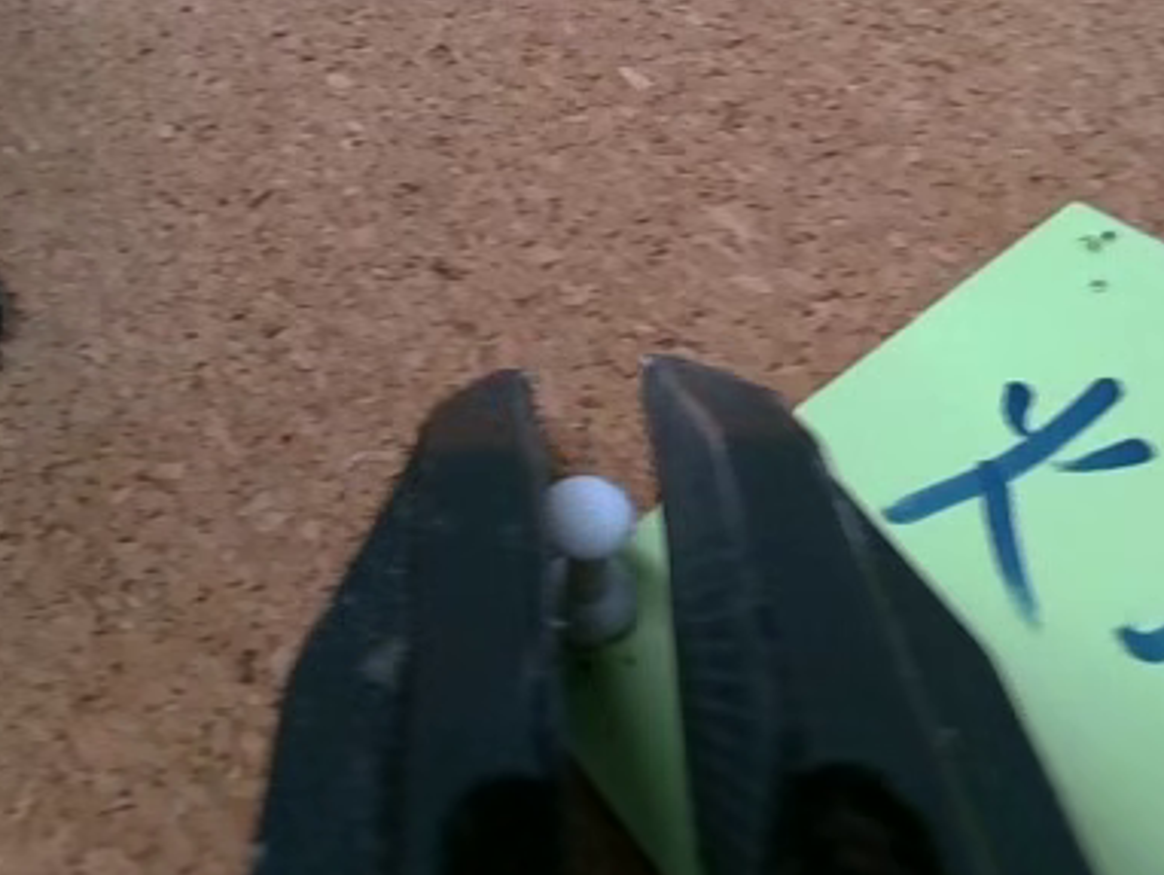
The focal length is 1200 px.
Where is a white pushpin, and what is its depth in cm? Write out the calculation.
Pixel: (589, 510)
Edge pixels: (591, 477), (591, 647)
Size in the image = 647 - 477 = 170 px
Real size ~ 1.3 cm
Distance = focal length * real size / size in the image = 1200 * 1.3 / 170 = 9.2 cm
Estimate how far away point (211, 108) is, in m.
0.149
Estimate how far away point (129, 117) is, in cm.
15.0
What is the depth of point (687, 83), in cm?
14.0
